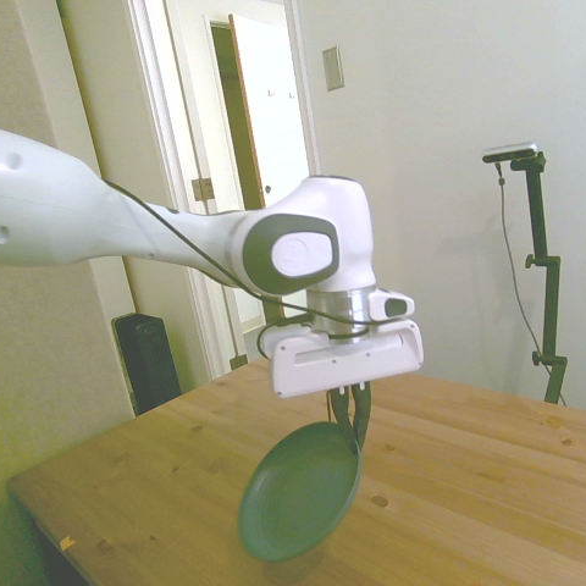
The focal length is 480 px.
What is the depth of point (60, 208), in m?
0.376
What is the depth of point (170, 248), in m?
0.542
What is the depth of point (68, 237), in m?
0.390
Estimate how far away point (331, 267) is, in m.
0.519
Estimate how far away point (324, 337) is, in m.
0.579
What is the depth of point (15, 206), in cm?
35.7
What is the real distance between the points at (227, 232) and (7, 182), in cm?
21.8
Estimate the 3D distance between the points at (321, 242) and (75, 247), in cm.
22.8
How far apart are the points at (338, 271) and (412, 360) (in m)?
0.167
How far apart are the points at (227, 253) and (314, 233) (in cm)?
10.2
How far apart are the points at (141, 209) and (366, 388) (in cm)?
34.2
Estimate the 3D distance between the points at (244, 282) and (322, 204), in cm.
12.2
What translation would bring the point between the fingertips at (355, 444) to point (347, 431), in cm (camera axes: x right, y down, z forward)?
-1.1, -2.3, -1.9
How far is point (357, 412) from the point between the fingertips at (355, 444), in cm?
5.2
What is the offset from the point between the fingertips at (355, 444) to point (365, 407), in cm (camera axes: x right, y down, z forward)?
1.3, -5.4, -1.6
